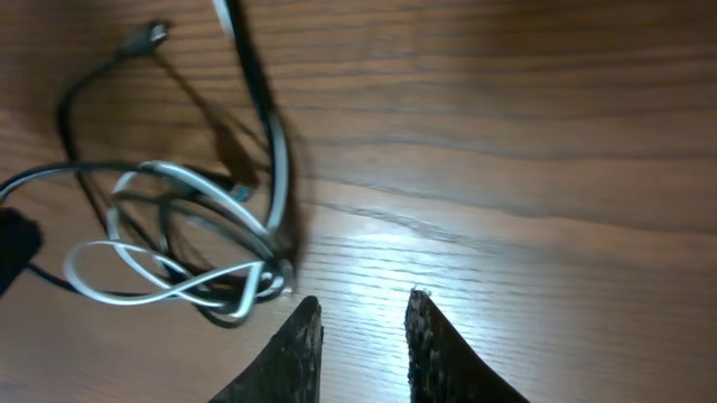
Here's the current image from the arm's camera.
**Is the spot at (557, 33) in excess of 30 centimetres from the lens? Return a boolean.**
false

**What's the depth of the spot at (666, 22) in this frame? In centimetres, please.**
roughly 12.9 centimetres

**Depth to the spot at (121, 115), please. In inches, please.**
roughly 8.4 inches

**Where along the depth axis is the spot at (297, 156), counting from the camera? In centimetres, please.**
roughly 18.7 centimetres

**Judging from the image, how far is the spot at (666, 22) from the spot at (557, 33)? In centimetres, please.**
roughly 3.5 centimetres

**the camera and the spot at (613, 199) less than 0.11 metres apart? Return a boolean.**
false

